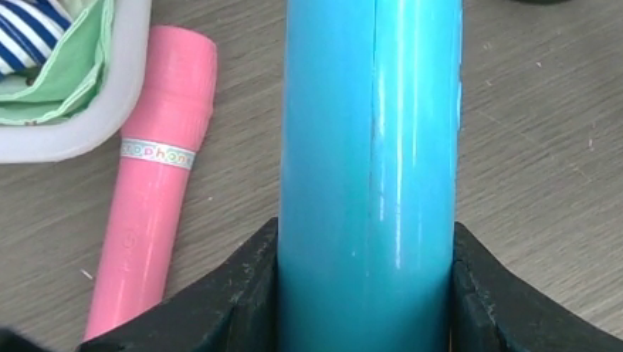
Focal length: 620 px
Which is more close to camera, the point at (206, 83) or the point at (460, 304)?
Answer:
The point at (460, 304).
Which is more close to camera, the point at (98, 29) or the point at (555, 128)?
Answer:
The point at (98, 29).
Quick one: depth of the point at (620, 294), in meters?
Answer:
0.341 m.
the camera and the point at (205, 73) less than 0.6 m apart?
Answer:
Yes.
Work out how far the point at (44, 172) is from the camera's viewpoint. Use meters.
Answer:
0.346 m.
